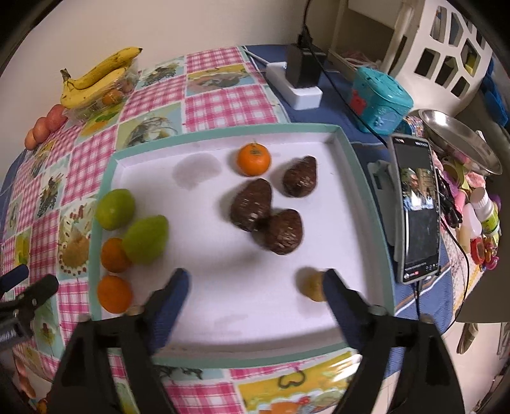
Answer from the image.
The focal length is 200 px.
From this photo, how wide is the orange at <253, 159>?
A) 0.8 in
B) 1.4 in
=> B) 1.4 in
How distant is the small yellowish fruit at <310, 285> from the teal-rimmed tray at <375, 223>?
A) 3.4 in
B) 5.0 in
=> A) 3.4 in
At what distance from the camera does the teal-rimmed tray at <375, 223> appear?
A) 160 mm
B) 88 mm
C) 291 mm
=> A) 160 mm
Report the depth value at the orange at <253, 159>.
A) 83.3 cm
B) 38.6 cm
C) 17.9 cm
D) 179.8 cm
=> C) 17.9 cm
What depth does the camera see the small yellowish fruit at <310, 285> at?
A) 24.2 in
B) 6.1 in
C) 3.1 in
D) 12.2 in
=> B) 6.1 in
